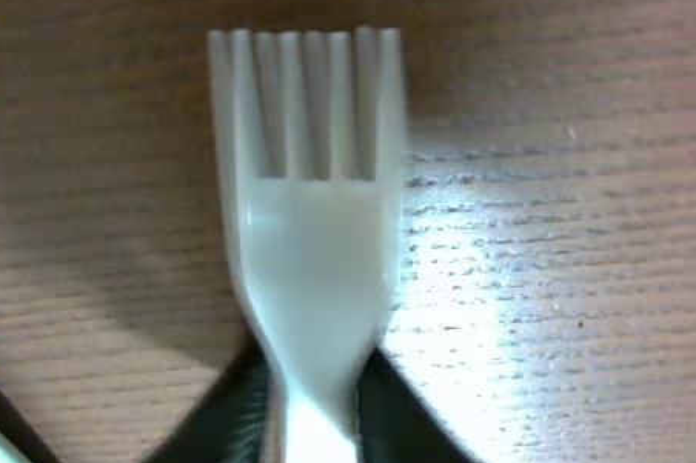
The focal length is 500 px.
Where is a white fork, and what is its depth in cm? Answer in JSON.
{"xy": [310, 134], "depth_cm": 7.1}
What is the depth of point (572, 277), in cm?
8.7
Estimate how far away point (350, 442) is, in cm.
9.4
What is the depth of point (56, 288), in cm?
8.7
